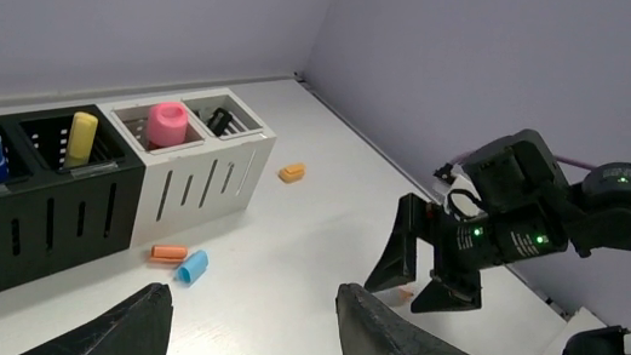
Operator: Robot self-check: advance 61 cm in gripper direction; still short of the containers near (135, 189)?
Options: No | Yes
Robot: No
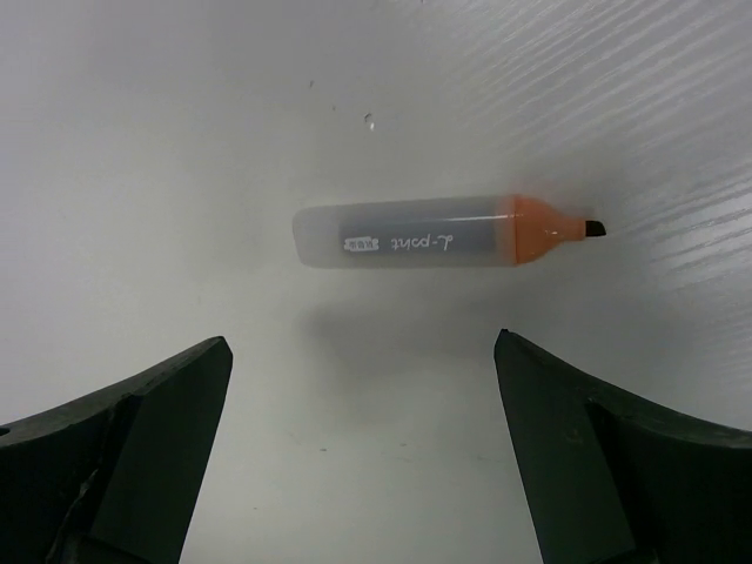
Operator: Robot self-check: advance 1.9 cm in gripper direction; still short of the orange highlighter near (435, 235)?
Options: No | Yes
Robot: Yes
